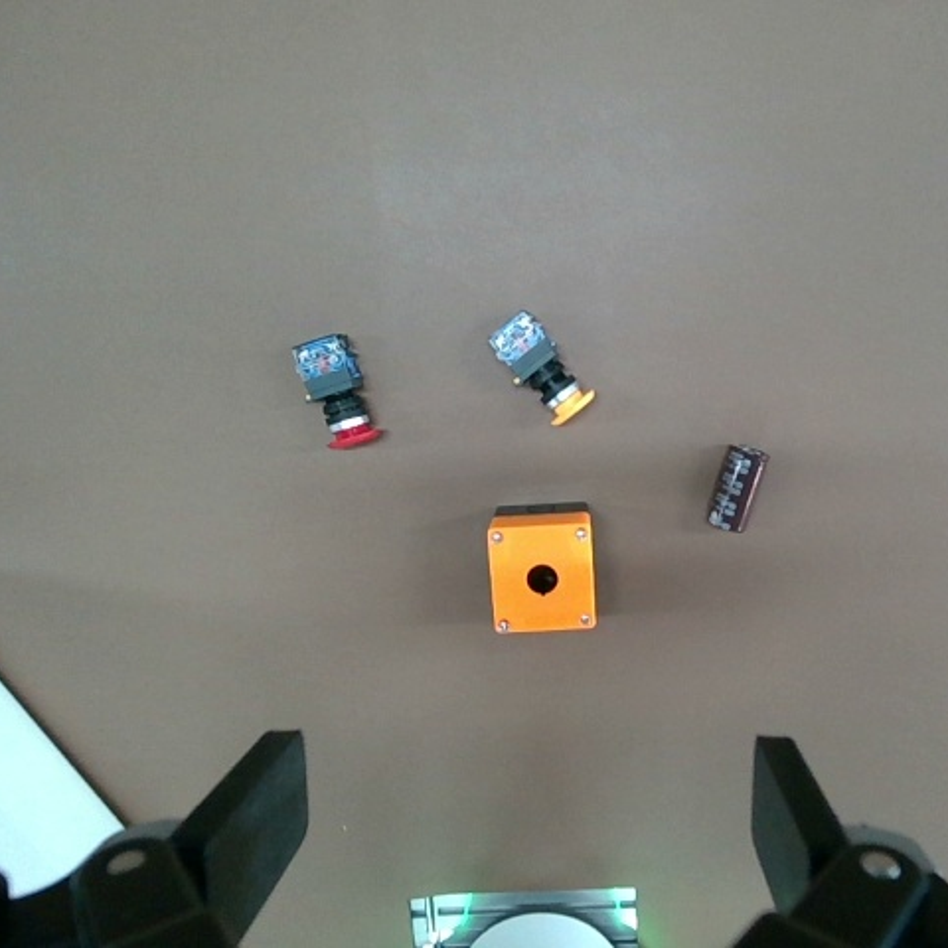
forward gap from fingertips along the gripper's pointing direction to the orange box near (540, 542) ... 36.6 centimeters
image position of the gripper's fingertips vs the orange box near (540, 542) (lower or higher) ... lower
